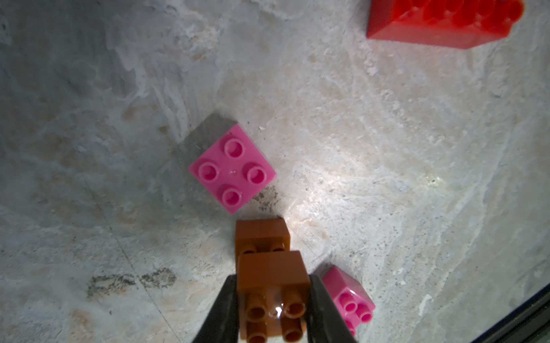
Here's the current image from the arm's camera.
Ranking the objects by how close they appear to the image's bottom edge, closest first, does the pink square brick located at x=232, y=169 rank above the orange lego brick located at x=273, y=282?
no

In a coordinate system for this image where y increases upward, would the pink square brick located at x=232, y=169 get a higher y value than the orange lego brick located at x=273, y=282?
yes

